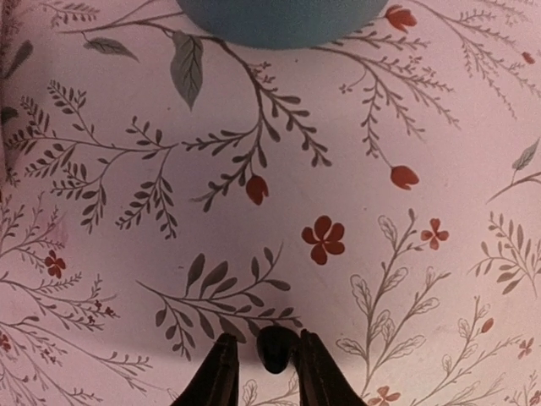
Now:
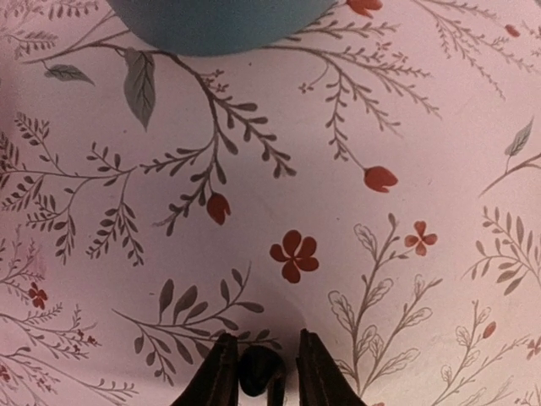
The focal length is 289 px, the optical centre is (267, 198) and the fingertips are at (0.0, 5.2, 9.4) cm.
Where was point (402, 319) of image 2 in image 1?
[413, 306]
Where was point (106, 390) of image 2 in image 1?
[118, 363]
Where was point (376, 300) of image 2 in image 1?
[392, 286]
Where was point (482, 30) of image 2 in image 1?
[501, 54]
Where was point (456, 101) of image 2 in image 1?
[473, 116]
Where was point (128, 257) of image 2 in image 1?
[160, 230]
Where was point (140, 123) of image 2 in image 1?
[185, 103]
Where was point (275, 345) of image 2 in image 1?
[297, 323]
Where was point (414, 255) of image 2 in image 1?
[428, 248]
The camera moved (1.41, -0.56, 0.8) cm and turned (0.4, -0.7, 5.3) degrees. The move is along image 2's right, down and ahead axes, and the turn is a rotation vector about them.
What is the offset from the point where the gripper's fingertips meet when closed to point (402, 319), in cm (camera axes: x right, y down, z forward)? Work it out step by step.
Match in image 1: (413, 306)
Lens distortion: too large to triangulate
Depth ≈ 9.1 cm
Right of the camera ≈ 4.9 cm
Down from the camera ≈ 4.4 cm
Offset = (right, down, depth) - fingertips = (4.9, 4.4, 9.1) - (0.0, 5.2, 9.4) = (4.9, -0.8, -0.3) cm
Is that point where the fingertips would close? maybe
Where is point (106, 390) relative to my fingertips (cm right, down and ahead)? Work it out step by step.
Match in image 1: (118, 363)
Lens distortion: too large to triangulate
Depth ≈ 10.2 cm
Right of the camera ≈ -7.7 cm
Down from the camera ≈ 9.1 cm
Offset = (right, down, depth) - fingertips = (-7.7, 9.1, 10.2) - (0.0, 5.2, 9.4) = (-7.7, 3.9, 0.8) cm
Is that point where the fingertips would close? no
